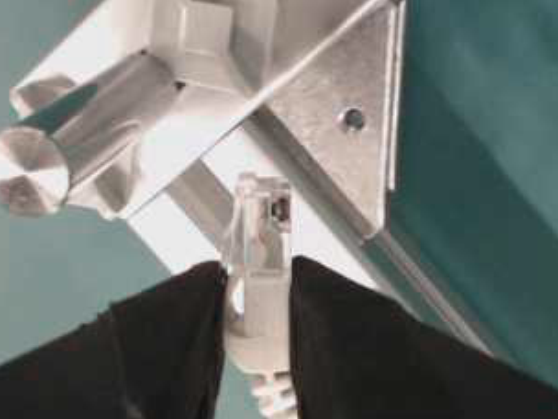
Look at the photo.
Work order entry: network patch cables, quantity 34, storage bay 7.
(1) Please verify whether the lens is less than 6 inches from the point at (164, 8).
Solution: No.
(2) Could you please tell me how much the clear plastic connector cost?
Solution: I'm sorry, but the photo can't tell me its price.
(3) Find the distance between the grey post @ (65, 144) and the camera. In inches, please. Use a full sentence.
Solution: Looking through the camera, the grey post @ (65, 144) is about 5.8 inches away.
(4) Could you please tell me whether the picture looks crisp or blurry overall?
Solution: Somewhat blurry and soft
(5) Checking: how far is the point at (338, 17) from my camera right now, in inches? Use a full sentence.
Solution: From the lens, the point at (338, 17) is about 7.4 inches away.
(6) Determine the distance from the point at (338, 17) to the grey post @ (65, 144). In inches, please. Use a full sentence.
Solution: In the real scene, the point at (338, 17) and the grey post @ (65, 144) are separated by 2.3 inches, point to point.
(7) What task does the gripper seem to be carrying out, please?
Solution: Handling a cable's plug
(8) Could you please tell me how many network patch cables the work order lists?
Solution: The work order lists 34 network patch cables.
